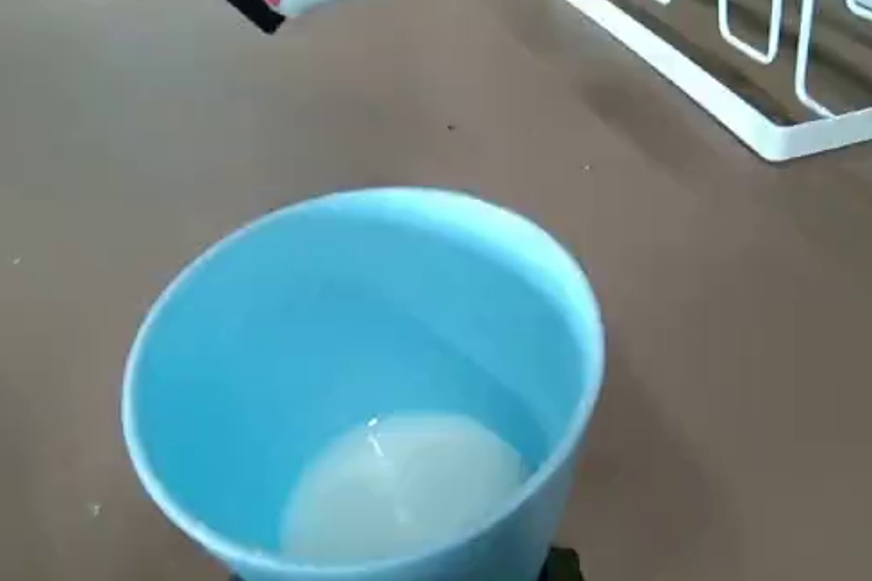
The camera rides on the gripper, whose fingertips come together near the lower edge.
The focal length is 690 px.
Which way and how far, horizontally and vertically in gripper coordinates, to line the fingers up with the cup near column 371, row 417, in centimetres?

left: 1.1cm, up: 3.2cm

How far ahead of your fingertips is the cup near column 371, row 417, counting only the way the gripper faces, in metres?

0.015m

